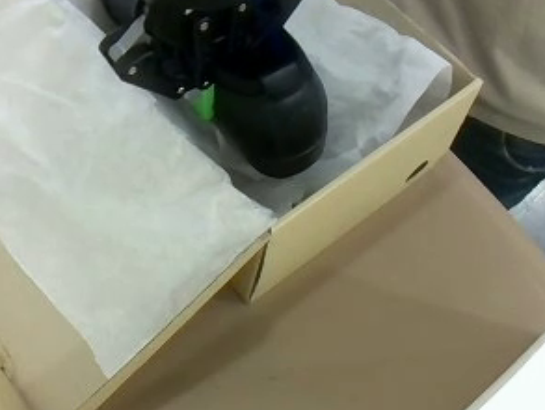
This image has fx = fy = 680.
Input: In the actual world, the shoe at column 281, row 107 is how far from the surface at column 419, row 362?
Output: roughly 8.1 in
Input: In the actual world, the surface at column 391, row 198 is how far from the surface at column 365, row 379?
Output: roughly 5.8 in
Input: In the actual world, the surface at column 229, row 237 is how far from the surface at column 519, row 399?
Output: roughly 7.2 in
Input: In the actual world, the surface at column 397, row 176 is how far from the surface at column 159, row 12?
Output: roughly 8.8 in
